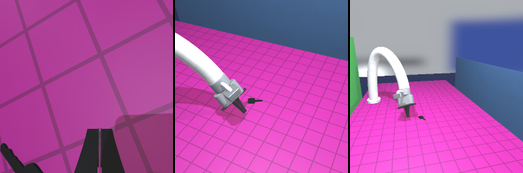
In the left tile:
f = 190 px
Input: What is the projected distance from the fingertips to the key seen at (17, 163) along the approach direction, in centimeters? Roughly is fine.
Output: Approx. 2 cm.
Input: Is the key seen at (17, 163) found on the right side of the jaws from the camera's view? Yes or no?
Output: No.
